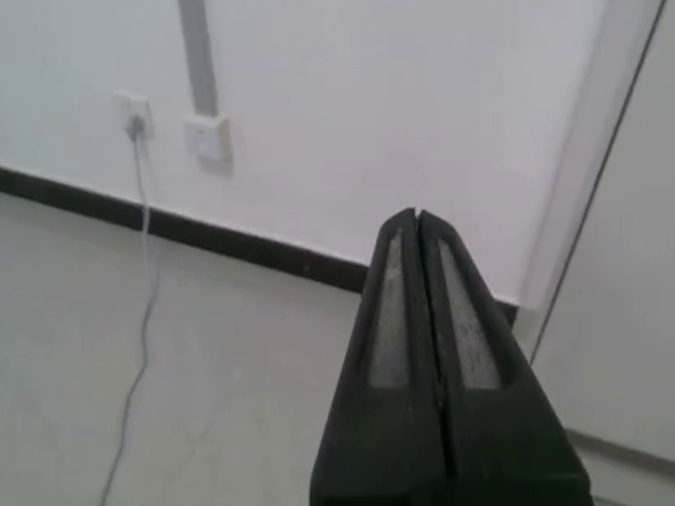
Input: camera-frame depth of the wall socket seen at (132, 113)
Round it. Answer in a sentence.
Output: The z-distance from the camera to the wall socket seen at (132, 113) is 80 cm.
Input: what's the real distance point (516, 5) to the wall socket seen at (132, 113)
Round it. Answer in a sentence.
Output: Point (516, 5) and the wall socket seen at (132, 113) are 56 cm apart.
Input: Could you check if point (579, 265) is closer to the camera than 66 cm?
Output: Yes.
